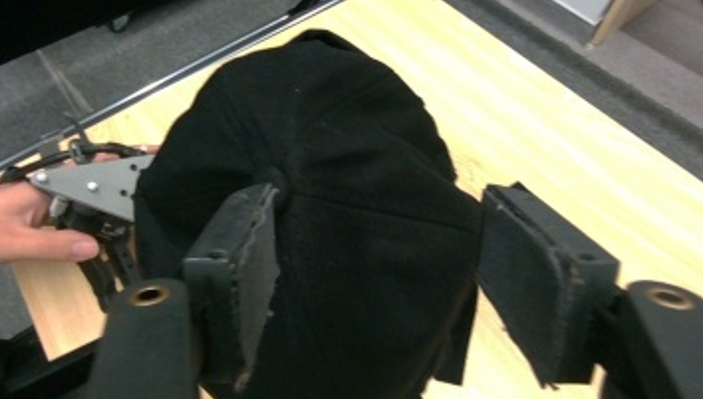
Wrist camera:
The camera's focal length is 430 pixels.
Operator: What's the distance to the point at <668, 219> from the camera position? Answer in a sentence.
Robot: The point at <668, 219> lies at roughly 43.3 centimetres from the camera.
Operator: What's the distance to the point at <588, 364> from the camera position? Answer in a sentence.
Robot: The point at <588, 364> lies at roughly 7.4 centimetres from the camera.
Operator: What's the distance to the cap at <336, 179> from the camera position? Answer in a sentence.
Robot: The cap at <336, 179> lies at roughly 14.9 centimetres from the camera.
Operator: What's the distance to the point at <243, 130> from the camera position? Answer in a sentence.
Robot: The point at <243, 130> lies at roughly 15.7 centimetres from the camera.
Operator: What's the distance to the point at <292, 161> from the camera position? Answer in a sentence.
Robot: The point at <292, 161> lies at roughly 13.8 centimetres from the camera.
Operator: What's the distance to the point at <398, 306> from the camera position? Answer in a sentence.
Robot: The point at <398, 306> lies at roughly 16.4 centimetres from the camera.
